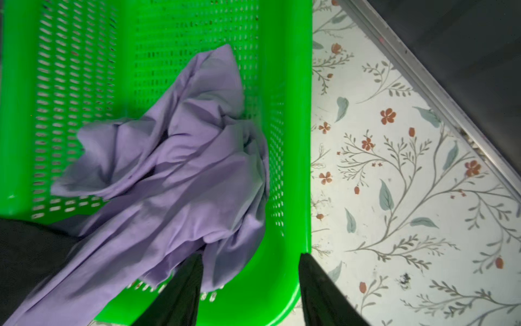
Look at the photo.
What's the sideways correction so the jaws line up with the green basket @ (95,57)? About 18.4 cm to the left.
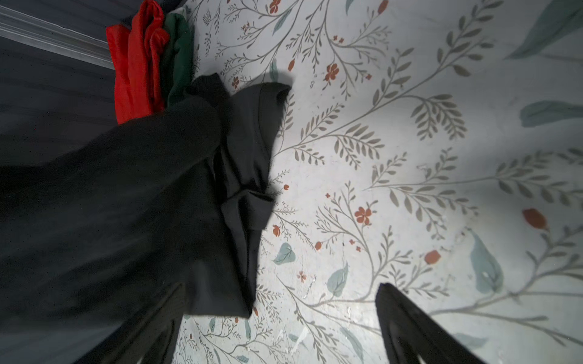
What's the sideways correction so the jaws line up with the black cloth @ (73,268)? About 17.2 cm to the left.
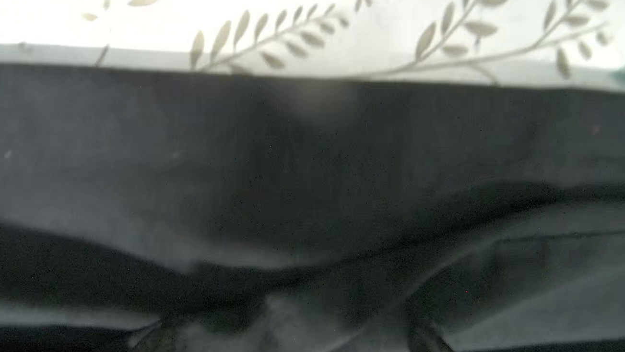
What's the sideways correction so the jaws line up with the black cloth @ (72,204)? About 6.5 cm to the left.
